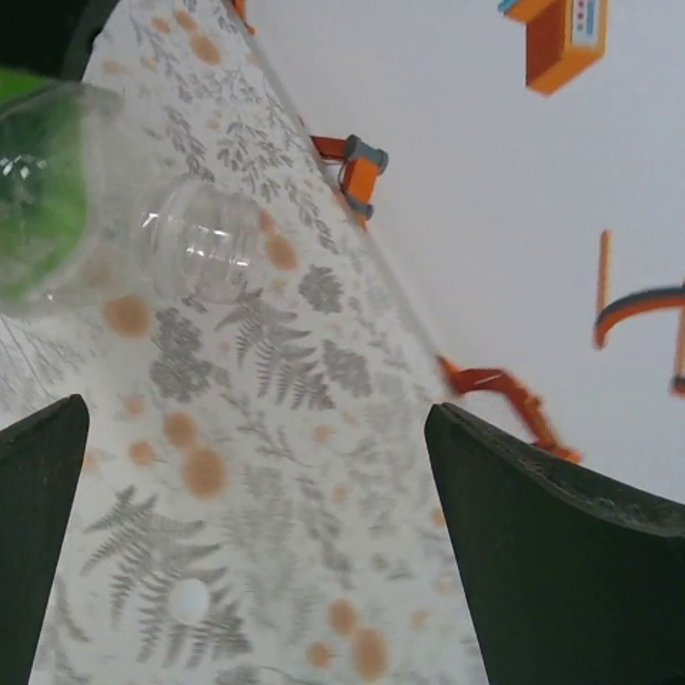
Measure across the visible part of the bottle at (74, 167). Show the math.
Actual span ~ 6.5 cm
Endpoints: (43, 308), (93, 87)
Span in the image = sqrt((93 - 43)**2 + (308 - 87)**2) = 227 px
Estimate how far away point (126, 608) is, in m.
0.391
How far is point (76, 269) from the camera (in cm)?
14.3
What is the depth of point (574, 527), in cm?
7.9
